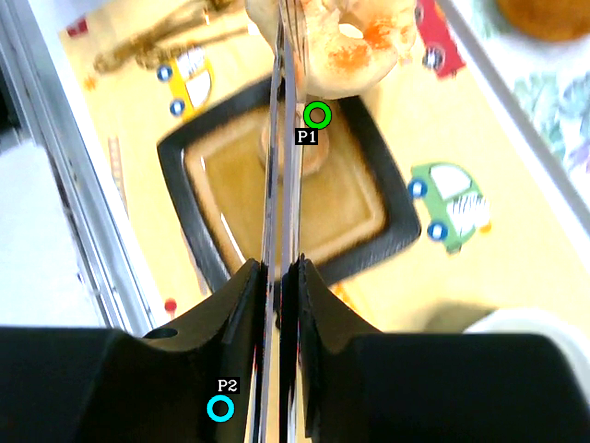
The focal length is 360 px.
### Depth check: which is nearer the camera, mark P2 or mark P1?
mark P2

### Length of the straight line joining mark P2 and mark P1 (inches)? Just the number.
12.1

